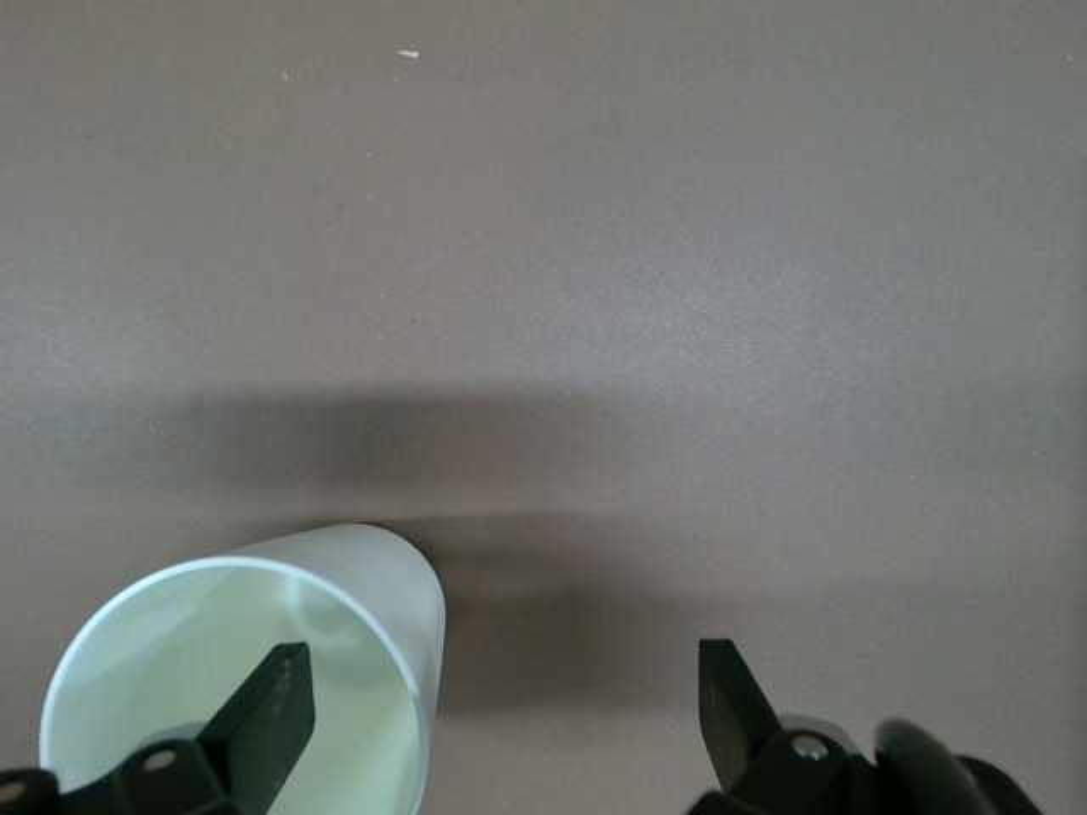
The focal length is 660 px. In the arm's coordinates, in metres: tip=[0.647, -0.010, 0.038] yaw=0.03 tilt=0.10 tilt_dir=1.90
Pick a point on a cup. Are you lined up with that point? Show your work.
Cup: at (167, 649)
Going straight down, the gripper lands at: (516, 597)
Error right in the picture ≈ -0.083 m
Error up in the picture ≈ 0.001 m
Picture right, in the arm's axes = (cos(yaw), sin(yaw)) = (cos(0.03), sin(0.03)) = (1.000, 0.030)
Picture up, in the arm's axes = (-sin(yaw), cos(yaw)) = (-0.030, 1.000)
Move = error right × picture right + error up × picture up = -0.083 × (1.000, 0.030) + 0.001 × (-0.030, 1.000) = (-0.083, -0.001) m
New position = tip + move = (0.647, -0.010) + (-0.083, -0.001) = (0.564, -0.011) m
Length of the move = √((-0.083)² + (-0.001)²) = 0.083 m
Lined up (within 0.02 m)? 0.083 ≥ 0.02, so no
